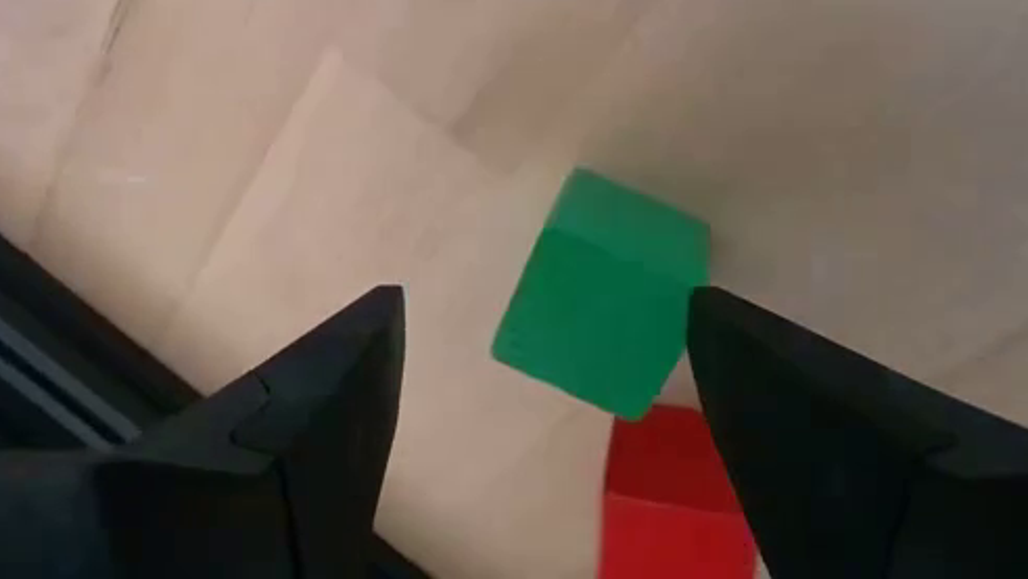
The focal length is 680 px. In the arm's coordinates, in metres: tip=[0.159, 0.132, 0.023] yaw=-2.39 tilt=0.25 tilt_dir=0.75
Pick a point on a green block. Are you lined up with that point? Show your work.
Green block: at (590, 335)
Spot straight below the gripper: (549, 313)
Offset right in the picture ≈ 0.006 m
Offset up in the picture ≈ -0.003 m
Picture right, in the arm's axes = (cos(yaw), sin(yaw)) = (cos(-2.39), sin(-2.39)) = (-0.731, -0.683)
Picture up, in the arm's axes = (-sin(yaw), cos(yaw)) = (0.683, -0.731)
Move = offset right × picture right + offset up × picture up = 0.006 × (-0.731, -0.683) + (-0.003) × (0.683, -0.731) = (-0.006, -0.002) m
New position = tip + move = (0.159, 0.132) + (-0.006, -0.002) = (0.153, 0.130) m
Distance to move = √((-0.006)² + (-0.002)²) = 0.006 m
Lined up (within 0.02 m)? 0.006 < 0.02, so yes
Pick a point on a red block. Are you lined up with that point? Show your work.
Red block: at (673, 519)
Spot straight below the gripper: (549, 313)
Offset right in the picture ≈ 0.024 m
Offset up in the picture ≈ -0.037 m
Picture right, in the arm's axes = (cos(yaw), sin(yaw)) = (cos(-2.39), sin(-2.39)) = (-0.731, -0.683)
Picture up, in the arm's axes = (-sin(yaw), cos(yaw)) = (0.683, -0.731)
Move = offset right × picture right + offset up × picture up = 0.024 × (-0.731, -0.683) + (-0.037) × (0.683, -0.731) = (-0.043, 0.011) m
New position = tip + move = (0.159, 0.132) + (-0.043, 0.011) = (0.116, 0.143) m
Distance to move = √((-0.043)² + 0.011²) = 0.044 m
Lined up (within 0.02 m)? 0.044 ≥ 0.02, so no
